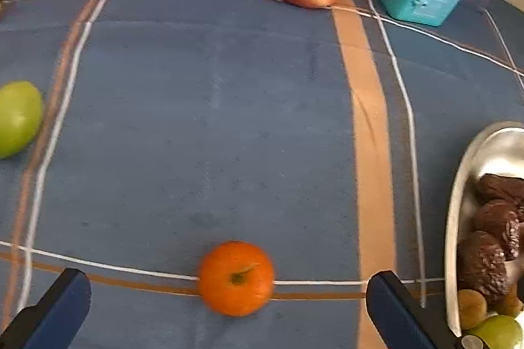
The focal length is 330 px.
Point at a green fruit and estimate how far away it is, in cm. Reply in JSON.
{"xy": [10, 121], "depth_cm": 16.1}
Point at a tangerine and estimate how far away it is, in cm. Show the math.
Location: (236, 275)
Edges: (198, 278), (274, 278)
Apparent size = 274 − 198 = 76 px
True size ≈ 3.4 cm
Distance = focal length × true size ÷ apparent size = 330 × 3.4 ÷ 76 = 14.8 cm
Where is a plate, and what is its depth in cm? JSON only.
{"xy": [507, 147], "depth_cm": 18.7}
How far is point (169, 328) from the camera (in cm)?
15.2
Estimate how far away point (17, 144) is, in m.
0.170
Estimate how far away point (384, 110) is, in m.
0.202
